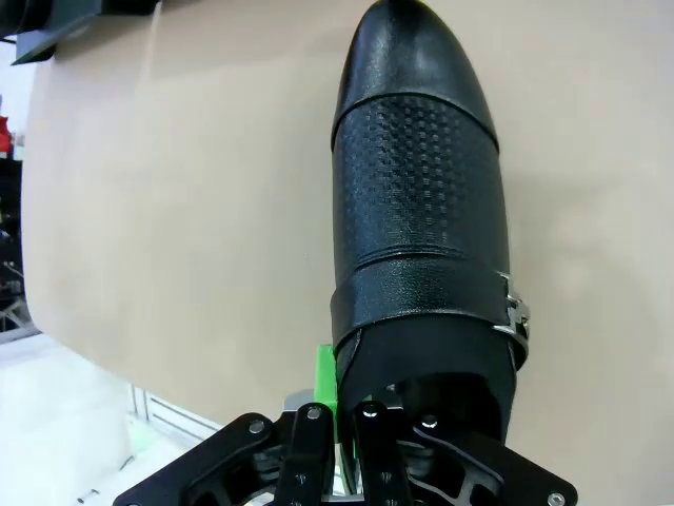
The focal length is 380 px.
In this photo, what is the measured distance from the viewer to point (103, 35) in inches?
12.22

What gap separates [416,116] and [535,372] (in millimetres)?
162

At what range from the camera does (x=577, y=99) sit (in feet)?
0.568

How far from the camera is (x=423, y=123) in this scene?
0.139m

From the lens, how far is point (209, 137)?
26.6cm

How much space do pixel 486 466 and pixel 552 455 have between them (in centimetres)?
17.6

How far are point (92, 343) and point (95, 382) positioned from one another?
1.348 m

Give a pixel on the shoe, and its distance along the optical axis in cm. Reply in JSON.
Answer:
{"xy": [421, 210], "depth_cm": 12.9}

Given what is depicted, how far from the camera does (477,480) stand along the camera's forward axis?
8.1cm

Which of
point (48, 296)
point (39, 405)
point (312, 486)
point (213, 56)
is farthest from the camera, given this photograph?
point (39, 405)

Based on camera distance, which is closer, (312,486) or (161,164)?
(312,486)

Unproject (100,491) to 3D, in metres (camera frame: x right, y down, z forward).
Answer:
(-0.324, 0.319, 0.381)

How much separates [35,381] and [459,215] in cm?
164.1

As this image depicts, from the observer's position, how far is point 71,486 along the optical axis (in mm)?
1093

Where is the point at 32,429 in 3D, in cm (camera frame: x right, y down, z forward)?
(-118.0, 66.2, 102.8)

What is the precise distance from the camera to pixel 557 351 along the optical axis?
0.194 metres

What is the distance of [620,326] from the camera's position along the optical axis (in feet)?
0.582

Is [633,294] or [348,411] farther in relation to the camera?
[633,294]
